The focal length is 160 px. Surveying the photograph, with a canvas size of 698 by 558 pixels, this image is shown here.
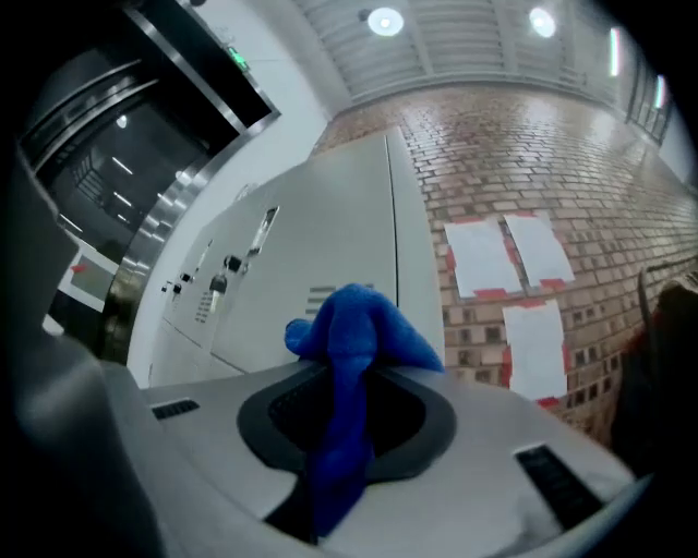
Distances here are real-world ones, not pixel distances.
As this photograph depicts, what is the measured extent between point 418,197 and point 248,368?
0.258 metres

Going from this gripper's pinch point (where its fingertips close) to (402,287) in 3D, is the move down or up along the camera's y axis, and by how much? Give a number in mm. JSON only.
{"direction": "up", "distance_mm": 45}

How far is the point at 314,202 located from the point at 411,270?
0.184 metres

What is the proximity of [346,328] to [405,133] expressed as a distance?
1583mm

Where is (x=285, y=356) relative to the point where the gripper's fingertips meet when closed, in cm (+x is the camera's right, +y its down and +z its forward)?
(-5.3, 2.1, 3.1)

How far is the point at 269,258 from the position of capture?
21.6 cm

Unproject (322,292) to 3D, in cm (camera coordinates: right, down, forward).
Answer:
(-2.6, 1.5, 15.2)

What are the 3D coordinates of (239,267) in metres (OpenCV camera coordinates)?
(-0.172, -0.014, 0.227)

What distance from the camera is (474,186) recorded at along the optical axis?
593 millimetres

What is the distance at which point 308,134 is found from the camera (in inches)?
63.78

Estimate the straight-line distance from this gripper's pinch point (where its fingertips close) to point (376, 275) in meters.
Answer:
0.069

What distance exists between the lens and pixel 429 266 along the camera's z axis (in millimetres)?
121

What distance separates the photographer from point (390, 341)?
0.089 metres

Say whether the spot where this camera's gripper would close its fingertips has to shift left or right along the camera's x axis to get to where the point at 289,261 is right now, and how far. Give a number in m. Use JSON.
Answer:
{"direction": "left", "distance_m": 0.068}

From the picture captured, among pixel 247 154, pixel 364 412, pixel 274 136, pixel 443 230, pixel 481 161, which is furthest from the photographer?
pixel 274 136

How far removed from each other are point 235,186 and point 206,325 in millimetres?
1007

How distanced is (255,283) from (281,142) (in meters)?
1.698

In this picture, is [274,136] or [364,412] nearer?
[364,412]

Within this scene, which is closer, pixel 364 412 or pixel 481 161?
pixel 364 412

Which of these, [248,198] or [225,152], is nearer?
[248,198]

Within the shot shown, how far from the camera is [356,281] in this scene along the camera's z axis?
0.142 metres

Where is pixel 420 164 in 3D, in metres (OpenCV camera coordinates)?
(0.403, -0.649, 0.801)

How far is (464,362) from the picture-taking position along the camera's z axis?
384 mm

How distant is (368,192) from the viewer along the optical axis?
19.1 cm

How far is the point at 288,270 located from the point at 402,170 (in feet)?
0.624

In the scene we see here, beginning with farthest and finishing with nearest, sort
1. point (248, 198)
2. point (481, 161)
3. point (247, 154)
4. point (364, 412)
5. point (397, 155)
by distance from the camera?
point (247, 154)
point (481, 161)
point (248, 198)
point (397, 155)
point (364, 412)

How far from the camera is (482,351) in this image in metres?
0.373
